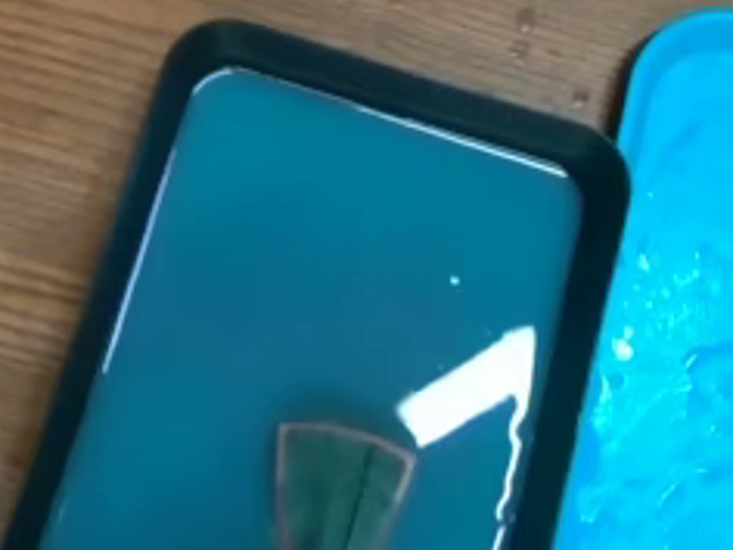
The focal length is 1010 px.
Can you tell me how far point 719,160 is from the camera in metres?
0.43

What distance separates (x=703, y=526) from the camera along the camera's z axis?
0.41 m

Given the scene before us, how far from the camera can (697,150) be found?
0.43m

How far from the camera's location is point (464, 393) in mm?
405

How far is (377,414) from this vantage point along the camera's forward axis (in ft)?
1.31

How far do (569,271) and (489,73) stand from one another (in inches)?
3.62

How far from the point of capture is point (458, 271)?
1.349 ft

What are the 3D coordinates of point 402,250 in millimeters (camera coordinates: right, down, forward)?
(15, -11, 410)

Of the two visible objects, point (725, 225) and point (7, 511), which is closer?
point (7, 511)

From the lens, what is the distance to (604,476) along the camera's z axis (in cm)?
40.8

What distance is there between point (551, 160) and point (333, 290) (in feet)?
0.35

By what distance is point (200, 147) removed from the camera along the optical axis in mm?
407

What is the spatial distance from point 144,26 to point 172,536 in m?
0.20

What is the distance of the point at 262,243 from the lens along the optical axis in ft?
1.33

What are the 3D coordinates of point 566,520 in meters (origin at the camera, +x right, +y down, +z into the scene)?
(0.079, 0.096, 0.404)

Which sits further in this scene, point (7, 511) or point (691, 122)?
point (691, 122)

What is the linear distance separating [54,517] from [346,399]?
0.377 ft

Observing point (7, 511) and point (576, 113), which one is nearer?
point (7, 511)

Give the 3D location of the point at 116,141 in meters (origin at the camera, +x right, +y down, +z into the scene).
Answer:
(-0.100, -0.054, 0.408)

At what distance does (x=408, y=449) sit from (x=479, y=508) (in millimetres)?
36

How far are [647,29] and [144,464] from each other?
0.28 m
